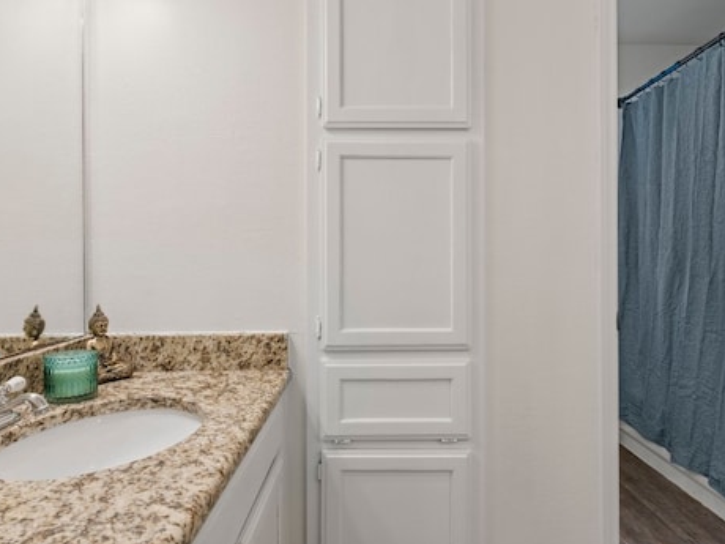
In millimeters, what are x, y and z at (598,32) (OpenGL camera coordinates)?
(704, 716, -1338)

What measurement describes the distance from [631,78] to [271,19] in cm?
269

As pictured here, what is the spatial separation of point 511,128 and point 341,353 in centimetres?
84

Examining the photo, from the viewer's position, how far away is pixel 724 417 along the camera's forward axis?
199 centimetres

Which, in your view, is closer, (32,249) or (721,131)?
(32,249)

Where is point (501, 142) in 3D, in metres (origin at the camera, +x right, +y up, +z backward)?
(0.42, 0.39, -1.38)

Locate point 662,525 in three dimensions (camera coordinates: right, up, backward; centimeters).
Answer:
(134, -112, -209)

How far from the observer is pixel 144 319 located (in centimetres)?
141

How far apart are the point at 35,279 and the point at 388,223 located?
91cm

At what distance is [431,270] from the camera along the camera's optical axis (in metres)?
1.33

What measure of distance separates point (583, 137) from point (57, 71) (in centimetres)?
147

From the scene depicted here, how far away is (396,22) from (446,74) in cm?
20

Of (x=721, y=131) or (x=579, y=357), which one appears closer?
(x=579, y=357)

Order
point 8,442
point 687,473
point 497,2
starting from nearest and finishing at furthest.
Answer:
point 8,442 → point 497,2 → point 687,473

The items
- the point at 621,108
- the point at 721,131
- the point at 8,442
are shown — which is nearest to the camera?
the point at 8,442

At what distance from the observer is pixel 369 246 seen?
1.34 metres

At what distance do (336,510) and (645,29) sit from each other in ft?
10.3

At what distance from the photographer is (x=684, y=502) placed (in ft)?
7.48

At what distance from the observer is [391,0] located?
4.22 feet

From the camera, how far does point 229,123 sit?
1389 mm

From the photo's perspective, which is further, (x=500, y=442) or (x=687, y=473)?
(x=687, y=473)

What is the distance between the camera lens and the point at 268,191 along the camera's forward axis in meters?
1.40

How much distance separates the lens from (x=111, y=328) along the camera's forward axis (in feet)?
4.64
